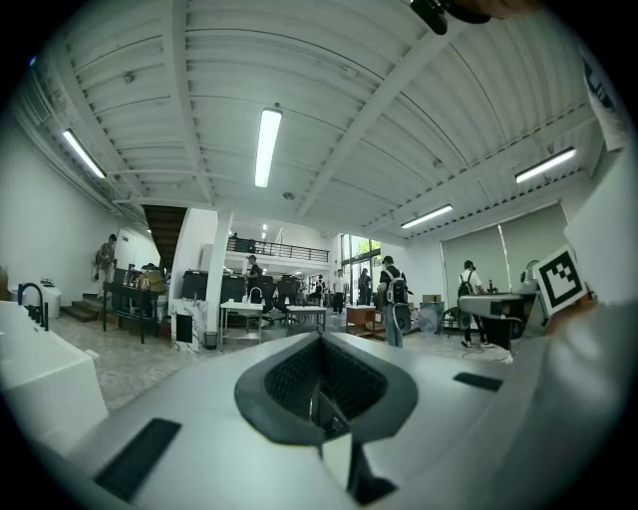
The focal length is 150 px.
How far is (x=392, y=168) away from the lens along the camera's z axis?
83.81 inches

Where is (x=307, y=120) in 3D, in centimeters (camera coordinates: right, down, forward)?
(-15.5, -166.1, 144.9)

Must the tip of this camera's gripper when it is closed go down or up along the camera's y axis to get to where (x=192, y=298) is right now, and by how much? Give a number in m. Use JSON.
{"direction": "down", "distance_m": 0.820}

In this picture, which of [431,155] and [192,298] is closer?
[431,155]

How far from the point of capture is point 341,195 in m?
2.962

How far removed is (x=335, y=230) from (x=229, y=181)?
2759 millimetres

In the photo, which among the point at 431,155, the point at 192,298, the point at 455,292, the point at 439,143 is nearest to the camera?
the point at 439,143

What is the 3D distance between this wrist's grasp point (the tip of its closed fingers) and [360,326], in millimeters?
4259

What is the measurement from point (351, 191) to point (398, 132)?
4.668ft

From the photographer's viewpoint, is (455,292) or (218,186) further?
(455,292)

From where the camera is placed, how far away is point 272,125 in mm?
1199

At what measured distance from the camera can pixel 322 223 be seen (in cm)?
386.4

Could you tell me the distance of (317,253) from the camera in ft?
19.420

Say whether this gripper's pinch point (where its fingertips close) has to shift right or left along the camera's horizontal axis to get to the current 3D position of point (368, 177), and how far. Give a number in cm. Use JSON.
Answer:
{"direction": "right", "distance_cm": 83.3}

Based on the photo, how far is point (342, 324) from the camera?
4.318m

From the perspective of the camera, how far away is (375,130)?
152.9cm

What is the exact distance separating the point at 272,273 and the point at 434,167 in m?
5.840

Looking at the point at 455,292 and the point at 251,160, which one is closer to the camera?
the point at 251,160

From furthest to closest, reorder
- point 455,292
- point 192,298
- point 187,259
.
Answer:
point 455,292 → point 187,259 → point 192,298

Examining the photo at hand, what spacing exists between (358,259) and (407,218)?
253.1 centimetres

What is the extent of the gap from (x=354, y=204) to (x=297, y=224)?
1.440 metres

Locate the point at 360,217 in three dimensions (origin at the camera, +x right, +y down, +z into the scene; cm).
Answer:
(105.7, -103.6, 383.6)

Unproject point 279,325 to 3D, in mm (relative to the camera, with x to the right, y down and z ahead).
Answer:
(-1072, 1811, 3698)

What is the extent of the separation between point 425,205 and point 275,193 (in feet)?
10.990

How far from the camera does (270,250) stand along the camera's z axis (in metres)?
5.379

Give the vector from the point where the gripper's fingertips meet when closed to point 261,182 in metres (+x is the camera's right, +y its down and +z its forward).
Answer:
(-0.905, -1.189, 1.975)

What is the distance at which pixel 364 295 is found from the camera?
480.2 centimetres
